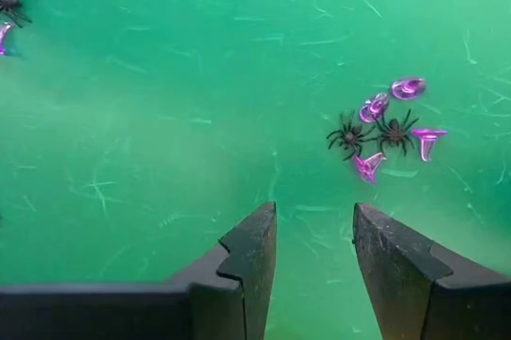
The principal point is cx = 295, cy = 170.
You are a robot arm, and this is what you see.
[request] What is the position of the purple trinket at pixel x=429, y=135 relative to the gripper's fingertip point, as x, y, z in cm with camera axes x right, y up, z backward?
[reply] (8.4, 4.1, -10.3)
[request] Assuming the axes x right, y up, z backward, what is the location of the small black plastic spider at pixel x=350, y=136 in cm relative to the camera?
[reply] (4.0, 2.2, -21.5)
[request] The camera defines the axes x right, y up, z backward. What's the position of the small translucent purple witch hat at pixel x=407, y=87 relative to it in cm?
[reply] (7.9, 5.5, -21.3)
